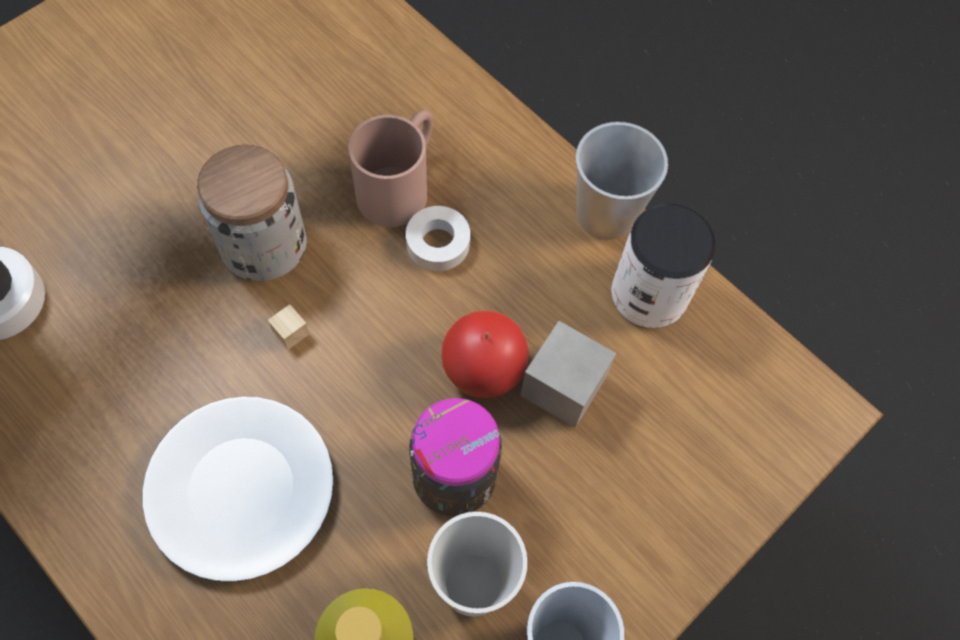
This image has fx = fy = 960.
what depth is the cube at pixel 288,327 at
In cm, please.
Roughly 87.3cm
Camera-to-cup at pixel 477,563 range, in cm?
Roughly 81.0cm
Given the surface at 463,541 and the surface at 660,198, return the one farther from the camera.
The surface at 660,198
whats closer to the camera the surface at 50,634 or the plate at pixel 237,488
The plate at pixel 237,488
